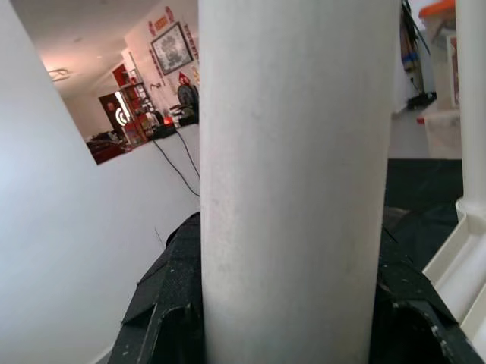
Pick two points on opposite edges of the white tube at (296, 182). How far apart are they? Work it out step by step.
True span ≈ 3.5 cm
Endpoints: (202, 182), (384, 182)
Span in the image = 384 − 202 = 182 px
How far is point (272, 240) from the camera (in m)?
0.05
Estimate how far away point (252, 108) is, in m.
0.05
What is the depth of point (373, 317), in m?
0.06
